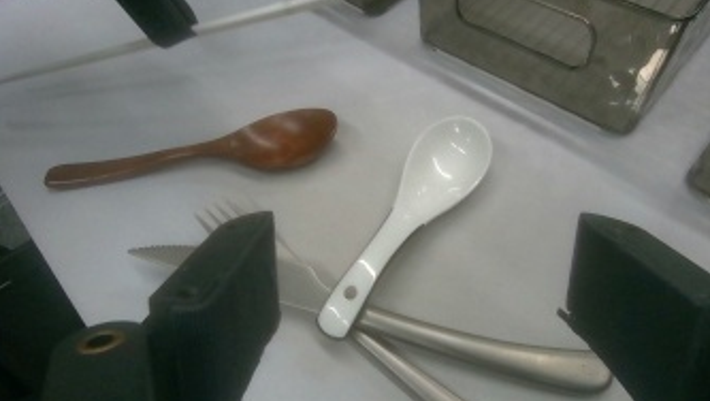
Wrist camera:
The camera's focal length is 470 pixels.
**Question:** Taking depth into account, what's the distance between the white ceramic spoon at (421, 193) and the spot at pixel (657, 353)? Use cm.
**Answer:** 16.5

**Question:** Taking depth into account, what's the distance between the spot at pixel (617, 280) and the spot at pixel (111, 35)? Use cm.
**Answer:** 40.5

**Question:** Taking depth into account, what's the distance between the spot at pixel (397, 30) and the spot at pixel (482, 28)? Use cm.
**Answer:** 7.9

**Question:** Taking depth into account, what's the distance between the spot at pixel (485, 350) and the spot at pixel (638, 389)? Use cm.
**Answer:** 11.9

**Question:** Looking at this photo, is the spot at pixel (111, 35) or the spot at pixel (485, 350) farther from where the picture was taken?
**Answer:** spot at pixel (111, 35)

